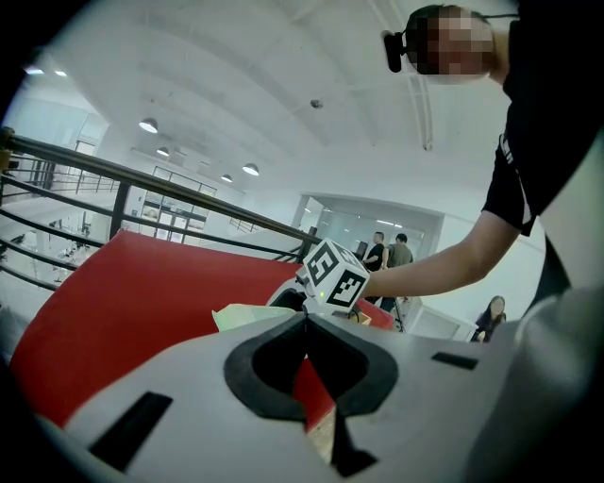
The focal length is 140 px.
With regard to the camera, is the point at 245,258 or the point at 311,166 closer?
the point at 245,258

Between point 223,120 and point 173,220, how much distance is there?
5.227m

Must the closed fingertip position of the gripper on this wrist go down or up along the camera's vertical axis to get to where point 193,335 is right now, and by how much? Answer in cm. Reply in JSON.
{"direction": "down", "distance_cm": 13.0}

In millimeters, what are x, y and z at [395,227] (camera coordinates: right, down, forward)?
(2883, -414, 3976)

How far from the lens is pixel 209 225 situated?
6.738 m

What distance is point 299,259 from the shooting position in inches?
56.71

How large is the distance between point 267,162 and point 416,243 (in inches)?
248.30

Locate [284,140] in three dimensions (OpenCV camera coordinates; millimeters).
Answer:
(-599, -3239, 3981)

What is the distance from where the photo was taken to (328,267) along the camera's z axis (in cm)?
18.5

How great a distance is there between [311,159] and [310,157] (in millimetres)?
180

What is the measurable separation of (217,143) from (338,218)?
228.57 inches

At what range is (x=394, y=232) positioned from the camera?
13.132 feet

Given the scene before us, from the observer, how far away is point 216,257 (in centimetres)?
65.3

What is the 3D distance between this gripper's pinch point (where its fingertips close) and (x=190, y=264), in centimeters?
56.4

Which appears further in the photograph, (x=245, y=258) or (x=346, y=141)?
(x=346, y=141)

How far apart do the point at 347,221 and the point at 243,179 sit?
557.2cm

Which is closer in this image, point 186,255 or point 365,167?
point 186,255

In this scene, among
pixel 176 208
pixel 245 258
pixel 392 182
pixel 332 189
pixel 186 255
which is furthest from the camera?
pixel 176 208

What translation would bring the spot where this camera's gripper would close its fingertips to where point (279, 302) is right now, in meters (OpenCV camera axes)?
(-0.056, 0.074, 0.169)

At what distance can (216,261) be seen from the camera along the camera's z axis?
605mm

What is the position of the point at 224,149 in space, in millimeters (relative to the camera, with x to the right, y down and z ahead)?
(-3388, -3933, 5026)

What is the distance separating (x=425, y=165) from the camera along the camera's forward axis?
2084 mm

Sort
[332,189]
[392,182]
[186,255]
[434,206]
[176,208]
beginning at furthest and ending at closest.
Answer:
[176,208], [332,189], [392,182], [434,206], [186,255]

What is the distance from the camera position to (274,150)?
4.635 meters

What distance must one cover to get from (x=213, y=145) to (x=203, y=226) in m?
4.062

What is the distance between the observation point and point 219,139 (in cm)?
433.2

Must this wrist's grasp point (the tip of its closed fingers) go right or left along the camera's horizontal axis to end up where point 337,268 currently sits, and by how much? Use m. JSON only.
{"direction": "right", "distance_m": 0.034}
